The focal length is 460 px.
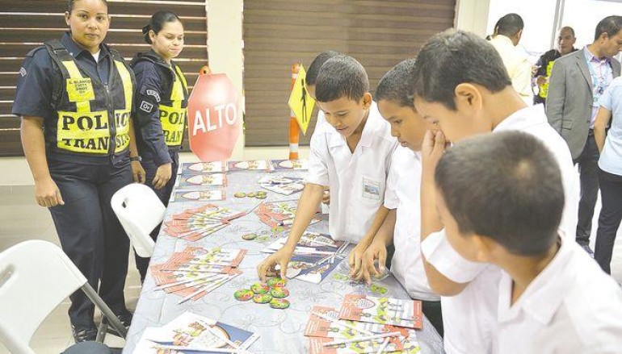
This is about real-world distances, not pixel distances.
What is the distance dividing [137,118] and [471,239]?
2.22 metres

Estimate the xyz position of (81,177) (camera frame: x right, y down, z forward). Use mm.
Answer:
(-1078, 4, 2148)

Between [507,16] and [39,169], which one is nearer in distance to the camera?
[39,169]

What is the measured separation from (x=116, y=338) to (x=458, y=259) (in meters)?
2.08

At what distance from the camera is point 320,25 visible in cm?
472

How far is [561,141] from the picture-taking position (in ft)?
3.09

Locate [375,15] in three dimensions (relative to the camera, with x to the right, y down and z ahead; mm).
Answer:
(677, -1704, 4816)

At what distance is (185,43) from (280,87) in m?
1.05

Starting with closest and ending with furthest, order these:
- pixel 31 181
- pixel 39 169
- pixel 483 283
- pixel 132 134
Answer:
1. pixel 483 283
2. pixel 39 169
3. pixel 132 134
4. pixel 31 181

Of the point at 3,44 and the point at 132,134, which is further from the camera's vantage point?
the point at 3,44

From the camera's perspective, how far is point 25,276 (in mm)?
1429

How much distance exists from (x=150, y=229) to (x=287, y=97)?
9.84 ft

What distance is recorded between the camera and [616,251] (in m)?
3.55

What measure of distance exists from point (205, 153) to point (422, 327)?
6.28ft

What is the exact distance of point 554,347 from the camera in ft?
2.47

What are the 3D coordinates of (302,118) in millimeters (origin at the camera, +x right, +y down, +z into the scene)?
(-53, -369, 2855)

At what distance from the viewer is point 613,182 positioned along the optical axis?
276cm

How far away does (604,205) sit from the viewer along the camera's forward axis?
2867 millimetres

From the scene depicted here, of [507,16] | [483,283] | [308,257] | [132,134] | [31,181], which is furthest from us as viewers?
[31,181]

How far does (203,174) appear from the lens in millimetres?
2738

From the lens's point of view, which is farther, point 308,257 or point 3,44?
point 3,44

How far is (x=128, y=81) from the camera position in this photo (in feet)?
7.57

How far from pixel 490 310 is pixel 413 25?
451cm
